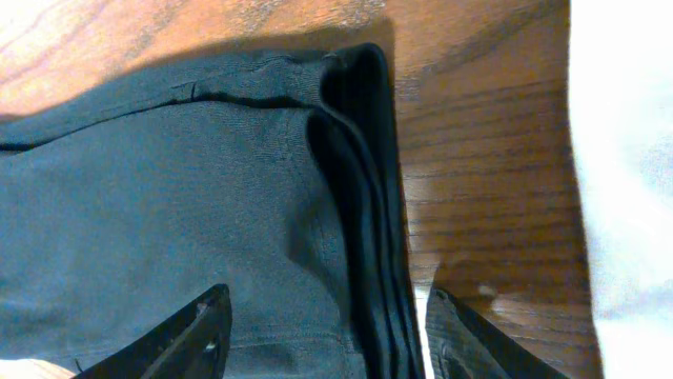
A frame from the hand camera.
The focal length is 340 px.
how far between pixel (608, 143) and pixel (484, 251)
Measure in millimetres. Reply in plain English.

Approximately 35 mm.

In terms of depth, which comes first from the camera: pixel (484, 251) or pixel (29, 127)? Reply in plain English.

Pixel (484, 251) is closest.

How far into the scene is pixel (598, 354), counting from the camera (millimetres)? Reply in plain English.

77 mm or so.

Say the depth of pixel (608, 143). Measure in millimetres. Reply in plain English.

About 68 mm.

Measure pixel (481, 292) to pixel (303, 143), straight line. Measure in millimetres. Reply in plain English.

Estimated: 61 mm.

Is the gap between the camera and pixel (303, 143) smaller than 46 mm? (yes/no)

No.

